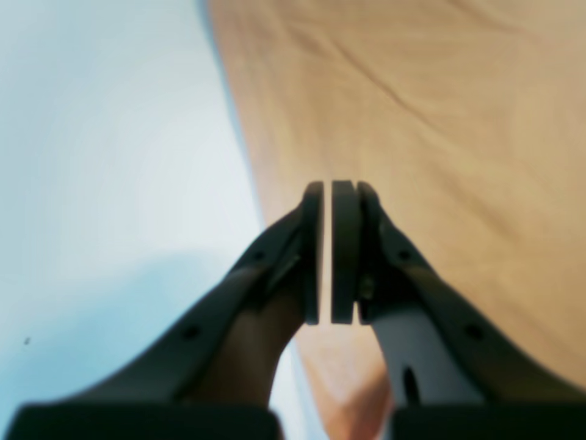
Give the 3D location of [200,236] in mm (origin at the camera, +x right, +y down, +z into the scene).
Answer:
(-44, 8, 168)

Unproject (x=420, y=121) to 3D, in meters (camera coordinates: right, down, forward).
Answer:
(0.074, -0.057, 0.184)

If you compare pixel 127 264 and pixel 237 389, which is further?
pixel 127 264

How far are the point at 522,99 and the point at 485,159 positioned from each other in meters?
0.049

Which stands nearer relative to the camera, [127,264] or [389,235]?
[389,235]

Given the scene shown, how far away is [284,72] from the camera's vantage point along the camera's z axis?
0.185m

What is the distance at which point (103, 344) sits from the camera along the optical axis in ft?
0.519

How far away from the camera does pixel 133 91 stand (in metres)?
0.178

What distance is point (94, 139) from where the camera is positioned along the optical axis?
0.569 feet

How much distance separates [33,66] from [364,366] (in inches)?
8.62

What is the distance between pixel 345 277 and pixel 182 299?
9.9 centimetres

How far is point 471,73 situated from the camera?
190 mm

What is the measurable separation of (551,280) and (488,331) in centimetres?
16.7

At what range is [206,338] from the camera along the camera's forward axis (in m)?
0.062

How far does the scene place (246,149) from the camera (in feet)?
0.580

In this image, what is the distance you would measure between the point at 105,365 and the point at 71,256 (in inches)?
2.03

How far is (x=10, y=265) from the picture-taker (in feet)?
0.531

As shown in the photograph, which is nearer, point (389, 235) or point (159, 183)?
point (389, 235)

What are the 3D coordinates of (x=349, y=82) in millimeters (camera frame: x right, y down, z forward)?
(32, -78, 186)

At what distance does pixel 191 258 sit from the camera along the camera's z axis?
0.166 m
